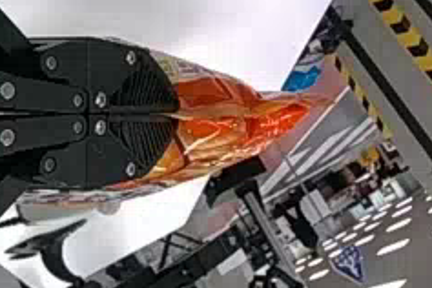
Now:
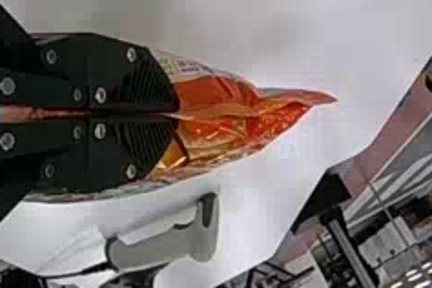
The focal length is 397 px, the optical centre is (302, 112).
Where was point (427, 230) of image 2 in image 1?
[341, 202]
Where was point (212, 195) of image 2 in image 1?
hidden
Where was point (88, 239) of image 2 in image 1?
out of view
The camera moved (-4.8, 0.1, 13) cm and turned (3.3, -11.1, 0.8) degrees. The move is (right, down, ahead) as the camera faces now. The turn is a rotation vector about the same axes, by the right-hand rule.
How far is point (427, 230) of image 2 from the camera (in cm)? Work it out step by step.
Same point in image 1: (341, 202)
Lens distortion: small
With the camera's turn undone = (341, 202) rotated by (-3.3, 11.1, -0.8) degrees = (424, 229)
Shift in x = 424 - 427 = -3 px, too small to triangulate
Depth: about 1047.9 cm
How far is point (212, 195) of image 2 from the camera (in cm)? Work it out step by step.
Same point in image 1: hidden, so can't triangulate
Depth: about 58.2 cm
